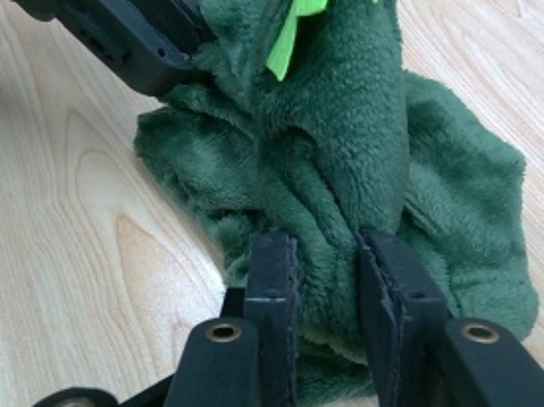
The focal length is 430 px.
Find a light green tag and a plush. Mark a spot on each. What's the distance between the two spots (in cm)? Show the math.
Light green tag: pixel (287, 36), depth ≈ 10.4 cm
Plush: pixel (315, 145), depth ≈ 11.0 cm
Offset in the image plane ≈ 2.6 cm
Depth offset = 11.0 - 10.4 = 0.6 cm
Total distance = √(offset in the image plane² + depth offset²) = √(2.6² + 0.6²) = 2.7 cm
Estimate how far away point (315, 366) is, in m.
0.12
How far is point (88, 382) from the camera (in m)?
0.15
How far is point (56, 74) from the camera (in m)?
0.23
